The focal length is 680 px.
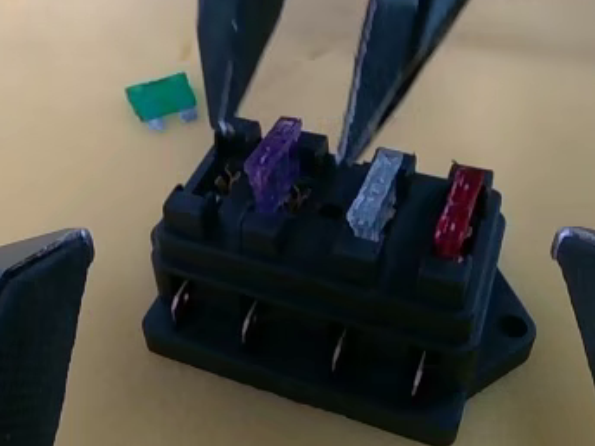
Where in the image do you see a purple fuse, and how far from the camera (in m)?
(274, 161), 0.128 m

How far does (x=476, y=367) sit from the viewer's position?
13.4cm

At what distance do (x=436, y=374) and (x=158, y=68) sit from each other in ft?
0.444

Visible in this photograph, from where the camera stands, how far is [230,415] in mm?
134

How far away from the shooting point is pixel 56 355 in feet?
0.286

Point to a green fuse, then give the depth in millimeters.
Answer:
(161, 99), 197 millimeters

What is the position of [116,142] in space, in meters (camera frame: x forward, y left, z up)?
(0.191, 0.051, 0.023)

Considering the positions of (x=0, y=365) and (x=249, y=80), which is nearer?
(x=0, y=365)

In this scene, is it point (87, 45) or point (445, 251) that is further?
point (87, 45)

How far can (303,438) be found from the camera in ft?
0.428

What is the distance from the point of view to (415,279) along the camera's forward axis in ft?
0.392

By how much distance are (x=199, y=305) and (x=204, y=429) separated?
0.024 meters

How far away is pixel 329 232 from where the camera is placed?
0.128m

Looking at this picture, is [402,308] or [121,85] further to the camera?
[121,85]

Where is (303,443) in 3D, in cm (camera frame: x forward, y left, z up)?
(13.0, -0.1, -4.1)

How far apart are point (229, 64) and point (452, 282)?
0.059 meters

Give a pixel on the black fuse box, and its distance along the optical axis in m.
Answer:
(329,303), 0.123 m

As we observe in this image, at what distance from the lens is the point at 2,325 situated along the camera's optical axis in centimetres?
7.1

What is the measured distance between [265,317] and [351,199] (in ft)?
0.092

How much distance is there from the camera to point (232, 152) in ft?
0.464
